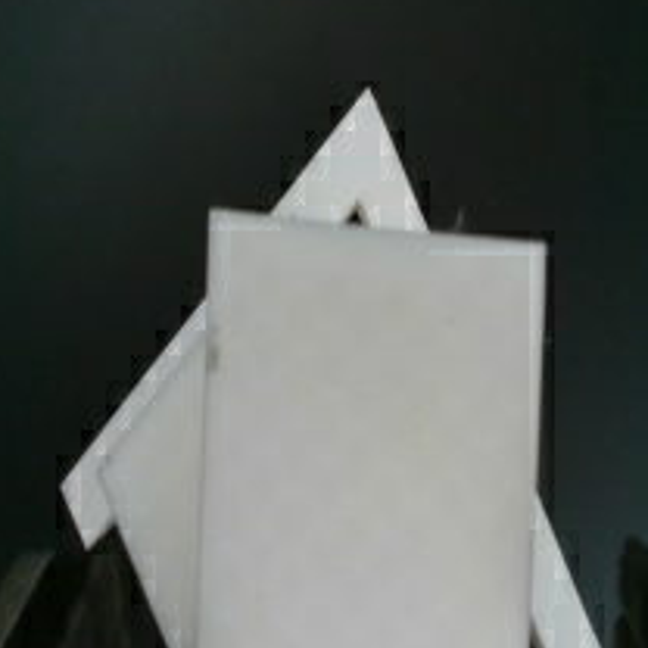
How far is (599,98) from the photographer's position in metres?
0.247

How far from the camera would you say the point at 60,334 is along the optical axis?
253mm

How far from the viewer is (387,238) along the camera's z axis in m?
0.085

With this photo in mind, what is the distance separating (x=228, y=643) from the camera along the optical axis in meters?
0.086

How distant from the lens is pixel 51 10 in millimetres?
254

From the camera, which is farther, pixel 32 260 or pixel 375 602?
pixel 32 260

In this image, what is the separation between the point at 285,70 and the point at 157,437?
0.534ft

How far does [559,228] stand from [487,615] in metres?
0.195

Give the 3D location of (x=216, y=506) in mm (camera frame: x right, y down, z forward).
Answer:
(-19, 18, 86)

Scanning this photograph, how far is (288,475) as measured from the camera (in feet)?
0.283

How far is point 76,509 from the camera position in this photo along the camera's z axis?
22.2cm

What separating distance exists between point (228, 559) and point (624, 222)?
0.239m

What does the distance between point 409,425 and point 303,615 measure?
2.6 cm

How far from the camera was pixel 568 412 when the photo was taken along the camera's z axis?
248 millimetres

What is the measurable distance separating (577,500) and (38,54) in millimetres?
302

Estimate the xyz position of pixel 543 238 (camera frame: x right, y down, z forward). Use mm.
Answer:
(112, -25, 249)

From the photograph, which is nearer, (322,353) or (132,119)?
(322,353)

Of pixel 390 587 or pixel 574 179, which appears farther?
pixel 574 179

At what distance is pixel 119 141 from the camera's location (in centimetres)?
25.2

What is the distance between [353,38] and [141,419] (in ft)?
0.570

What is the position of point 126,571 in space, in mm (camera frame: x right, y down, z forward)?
(-100, 71, 252)
